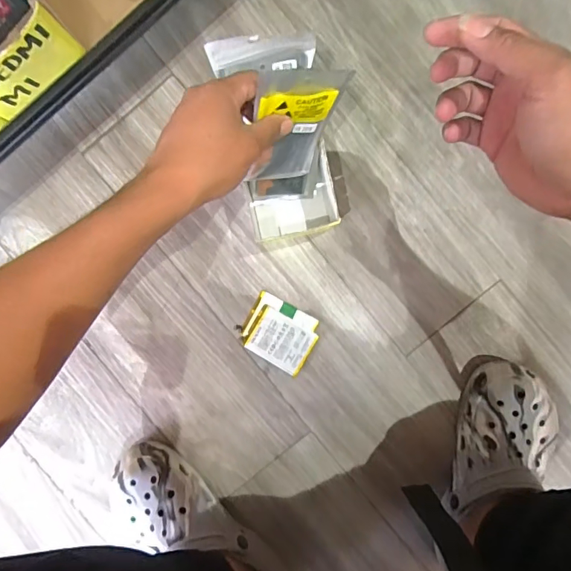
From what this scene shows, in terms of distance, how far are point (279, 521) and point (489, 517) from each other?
9.84 inches

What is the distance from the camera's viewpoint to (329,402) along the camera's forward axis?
573 millimetres

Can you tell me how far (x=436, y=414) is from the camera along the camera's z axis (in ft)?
1.873

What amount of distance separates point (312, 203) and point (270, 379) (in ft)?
0.752

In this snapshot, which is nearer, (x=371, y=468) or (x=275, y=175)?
(x=275, y=175)

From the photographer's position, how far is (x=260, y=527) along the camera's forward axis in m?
0.569

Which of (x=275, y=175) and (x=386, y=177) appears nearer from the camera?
(x=275, y=175)

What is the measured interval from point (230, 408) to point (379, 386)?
19.3cm

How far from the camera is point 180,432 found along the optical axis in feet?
1.917

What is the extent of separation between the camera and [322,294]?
568 millimetres

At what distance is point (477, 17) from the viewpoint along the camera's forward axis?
0.907 feet

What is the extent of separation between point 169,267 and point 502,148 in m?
0.396

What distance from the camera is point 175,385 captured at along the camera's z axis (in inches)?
23.05

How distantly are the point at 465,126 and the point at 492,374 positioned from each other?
1.041ft

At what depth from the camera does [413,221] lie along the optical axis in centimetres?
56.1

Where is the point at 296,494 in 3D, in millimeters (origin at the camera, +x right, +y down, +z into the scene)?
(14, 267, 579)

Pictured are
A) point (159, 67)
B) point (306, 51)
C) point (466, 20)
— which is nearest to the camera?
point (466, 20)

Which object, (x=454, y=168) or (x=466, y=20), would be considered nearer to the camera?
(x=466, y=20)

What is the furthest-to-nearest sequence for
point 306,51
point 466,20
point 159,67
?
1. point 159,67
2. point 306,51
3. point 466,20

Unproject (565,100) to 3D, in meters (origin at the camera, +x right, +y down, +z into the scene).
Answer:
(0.156, -0.103, 0.251)

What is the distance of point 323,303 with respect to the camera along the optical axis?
1.861 ft

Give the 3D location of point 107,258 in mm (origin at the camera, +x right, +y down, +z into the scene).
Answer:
(-116, -18, 294)

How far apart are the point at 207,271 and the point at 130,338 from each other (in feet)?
0.434
